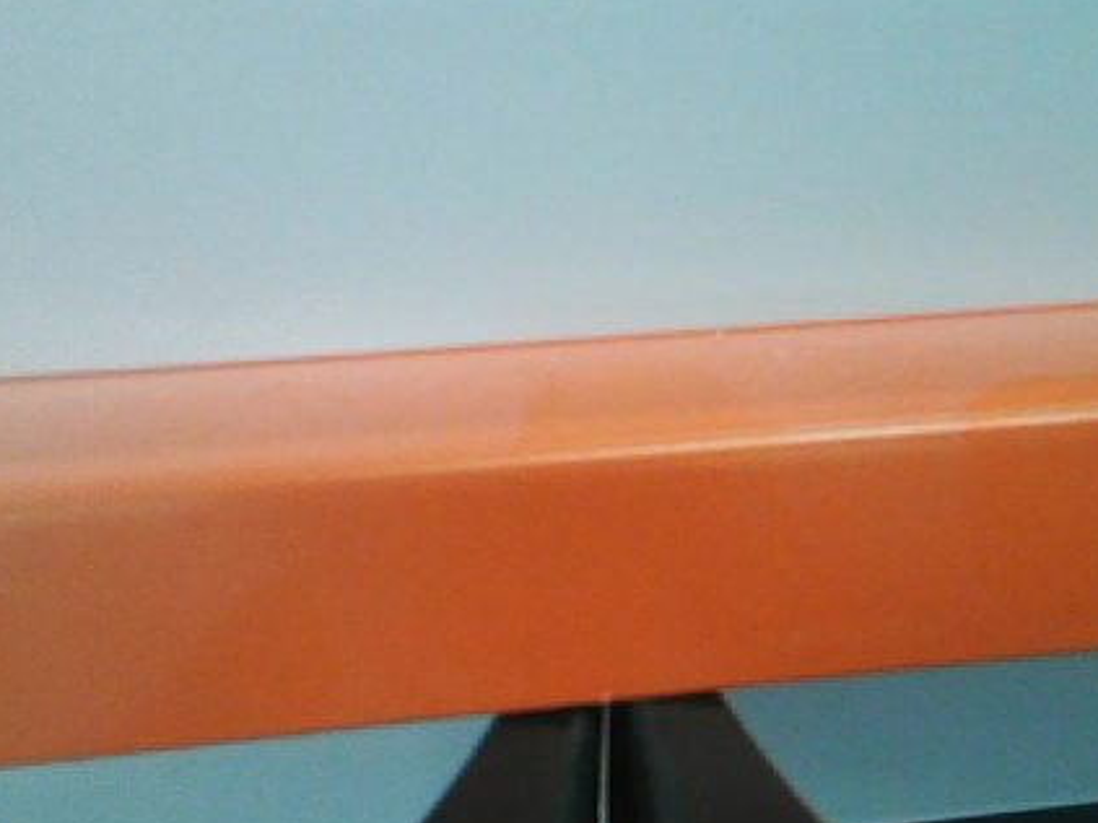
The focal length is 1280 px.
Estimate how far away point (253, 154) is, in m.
0.115
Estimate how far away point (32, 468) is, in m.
0.096
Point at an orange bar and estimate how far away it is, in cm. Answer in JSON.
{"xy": [162, 559], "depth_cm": 9.1}
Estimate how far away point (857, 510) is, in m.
0.097
